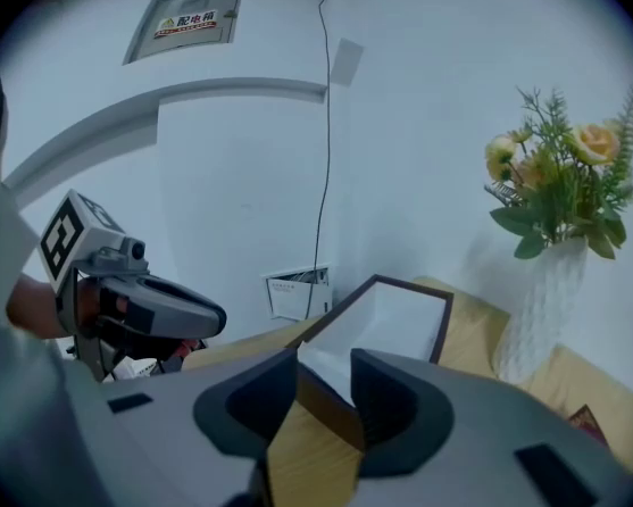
how far apart the box at (441, 329) and pixel (291, 181)
(Unit: cm)
Answer: 66.5
Please report the distance between the lens and the box at (441, 329). (Unit: cm)
Answer: 14.4
Give me the depth of pixel (300, 197). (Unit: cm)
Answer: 67.9
What depth does the camera see pixel (434, 277) at? (Unit: cm)
Answer: 40.8
What distance is pixel (375, 160) from the camera at? (Unit: cm)
Answer: 54.8
